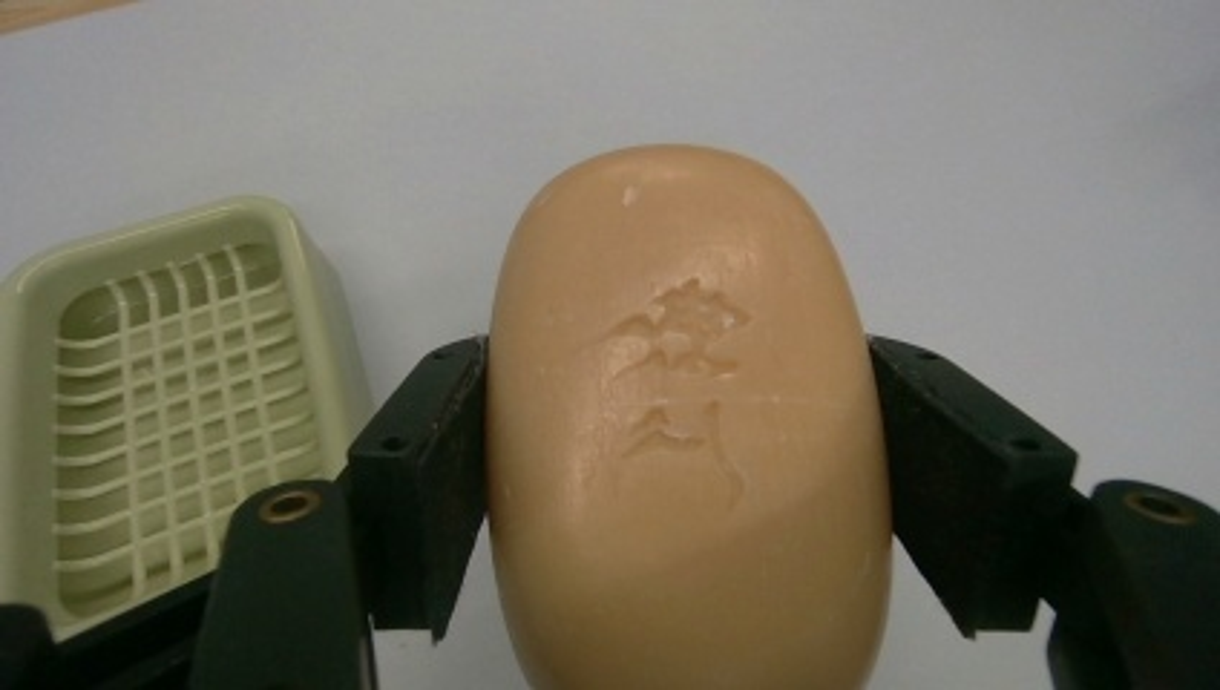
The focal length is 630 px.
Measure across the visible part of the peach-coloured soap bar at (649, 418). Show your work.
Physical span ≈ 5.1 cm
Endpoints: (490, 418), (879, 418)
Span in pixels = 879 - 490 = 389 px
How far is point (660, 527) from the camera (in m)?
0.072
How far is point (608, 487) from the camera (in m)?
0.074
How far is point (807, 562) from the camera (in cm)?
7.2
